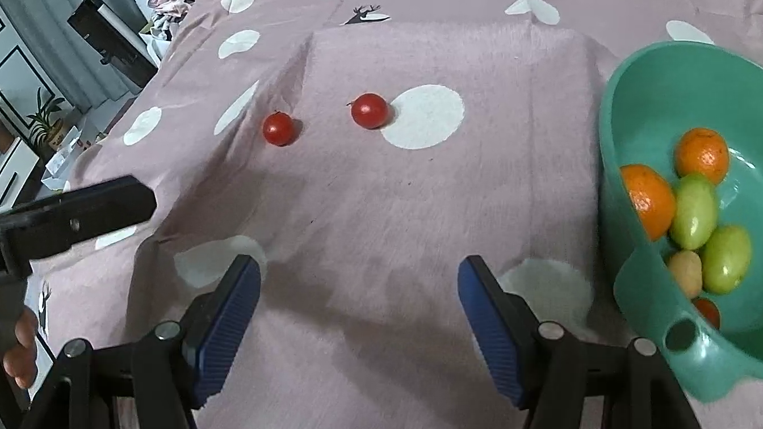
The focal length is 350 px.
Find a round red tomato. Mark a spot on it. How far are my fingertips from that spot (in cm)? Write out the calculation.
Where the fingertips would meet: at (366, 267), depth ~ 12.9 cm
Round red tomato: at (368, 109), depth ~ 26.8 cm
Ahead = object depth - fingertip depth = 26.8 - 12.9 = 13.9 cm
Right of the fingertips ~ 0.3 cm
Down from the fingertips ~ -8.5 cm
Straight-line distance = sqrt(ahead**2 + right**2 + down**2) = sqrt(13.9**2 + 0.3**2 + (-8.5)**2) = 16.3 cm
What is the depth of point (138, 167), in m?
0.35
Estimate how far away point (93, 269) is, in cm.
25.8
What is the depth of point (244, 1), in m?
0.56
